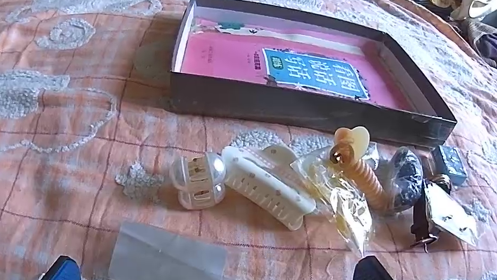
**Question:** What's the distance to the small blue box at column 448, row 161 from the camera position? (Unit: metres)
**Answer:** That's 0.283 m.

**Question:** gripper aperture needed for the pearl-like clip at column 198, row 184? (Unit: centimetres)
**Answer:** roughly 3.3 cm

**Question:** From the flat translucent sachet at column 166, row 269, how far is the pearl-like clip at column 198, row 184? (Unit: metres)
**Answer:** roughly 0.060 m

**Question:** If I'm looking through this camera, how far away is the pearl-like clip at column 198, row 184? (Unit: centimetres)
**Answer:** It's roughly 22.1 cm from the lens.

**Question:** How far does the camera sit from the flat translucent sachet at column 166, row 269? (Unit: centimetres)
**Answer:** 19.6 cm.

